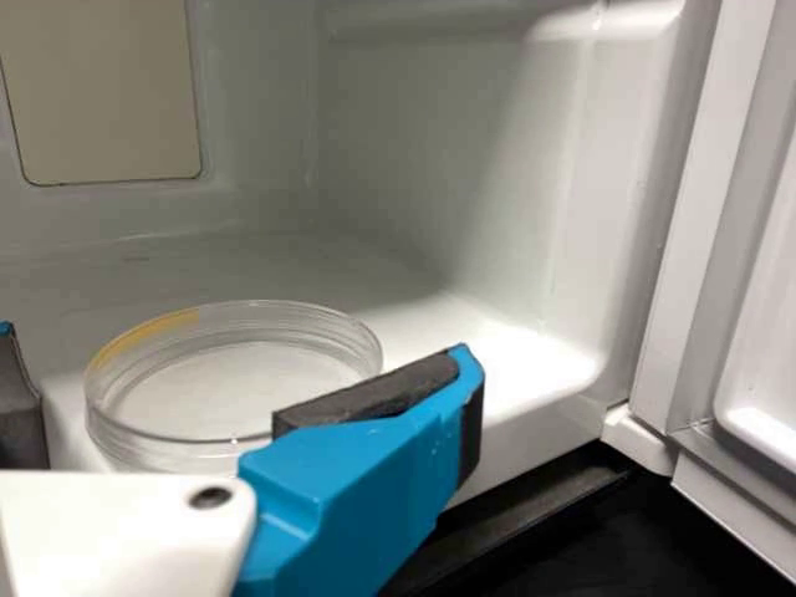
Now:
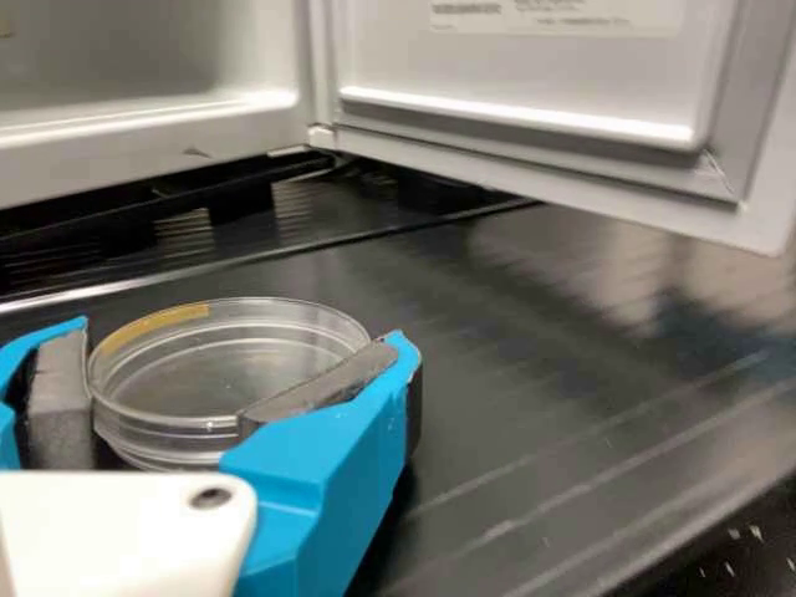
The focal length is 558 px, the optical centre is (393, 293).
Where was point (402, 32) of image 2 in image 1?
out of view
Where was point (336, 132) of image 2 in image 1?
[673, 453]
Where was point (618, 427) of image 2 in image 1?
out of view
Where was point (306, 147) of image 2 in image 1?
[593, 438]
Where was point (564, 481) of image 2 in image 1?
out of view
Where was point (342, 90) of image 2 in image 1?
[727, 412]
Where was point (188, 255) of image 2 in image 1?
out of view
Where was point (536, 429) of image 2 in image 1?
out of view
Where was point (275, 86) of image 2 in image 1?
[556, 335]
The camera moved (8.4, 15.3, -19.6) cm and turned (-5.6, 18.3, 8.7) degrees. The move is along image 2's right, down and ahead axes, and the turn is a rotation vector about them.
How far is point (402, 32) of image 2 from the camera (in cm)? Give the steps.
In image 1: out of view, so can't triangulate
Estimated depth ~ 35.1 cm
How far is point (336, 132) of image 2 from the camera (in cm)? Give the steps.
In image 1: (673, 453)
Lens distortion: small
With the camera's turn undone = (673, 453) rotated by (5.6, -18.3, -8.7) degrees = (486, 356)
Parallax in y = 356 - 132 = 224 px
Pixels from centre = 356 - 293 = 63 px
Depth = (focal length * move down - pixels from centre * move ahead) / parallax = (558 * 15.3 - 63 * (-19.6)) / 224 = (8537.4 - (-1234.8)) / 224 = 9772.2 / 224 = 43.6 cm
